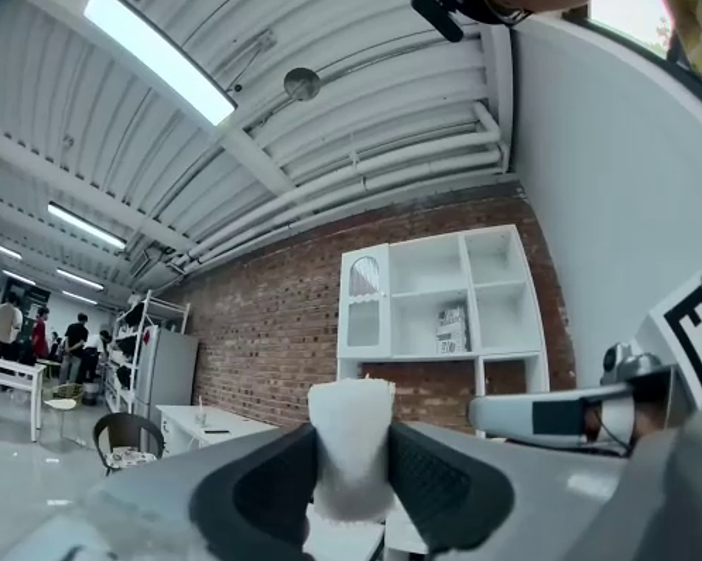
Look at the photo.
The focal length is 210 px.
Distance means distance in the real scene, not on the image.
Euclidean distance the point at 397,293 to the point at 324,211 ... 1.1 metres.
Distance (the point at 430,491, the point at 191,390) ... 2.8 metres.
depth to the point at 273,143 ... 1.6 metres.
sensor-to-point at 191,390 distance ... 1.8 metres.
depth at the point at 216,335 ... 2.1 metres.
